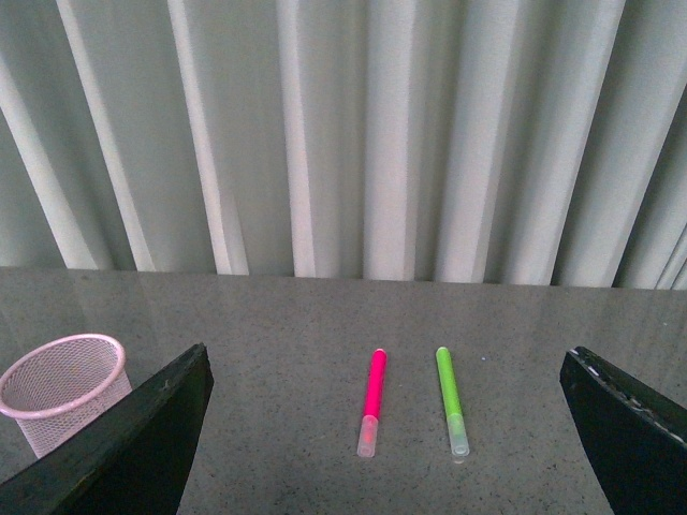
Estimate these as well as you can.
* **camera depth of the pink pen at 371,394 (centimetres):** 43.2
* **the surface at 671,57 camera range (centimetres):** 46.4
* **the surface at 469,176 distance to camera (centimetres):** 56.5
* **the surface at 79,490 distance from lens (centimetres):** 6.0
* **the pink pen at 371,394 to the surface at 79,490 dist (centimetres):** 39.1
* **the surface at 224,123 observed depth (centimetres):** 55.6
